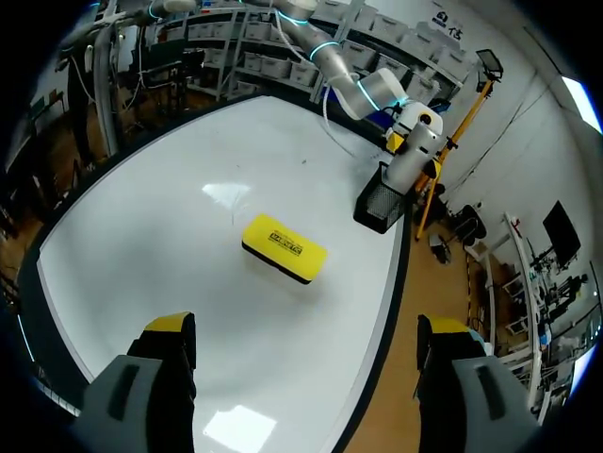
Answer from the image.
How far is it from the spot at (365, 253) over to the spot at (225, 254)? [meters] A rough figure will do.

Around 0.22 m.

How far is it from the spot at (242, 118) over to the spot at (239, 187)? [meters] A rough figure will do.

Around 0.29 m.

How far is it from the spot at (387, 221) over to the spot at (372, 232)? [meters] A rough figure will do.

Around 0.04 m.

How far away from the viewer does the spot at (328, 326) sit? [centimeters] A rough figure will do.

About 24 cm from the camera.

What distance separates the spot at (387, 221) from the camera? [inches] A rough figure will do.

Estimated at 14 in.

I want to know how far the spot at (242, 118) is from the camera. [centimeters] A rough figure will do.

47 cm from the camera.

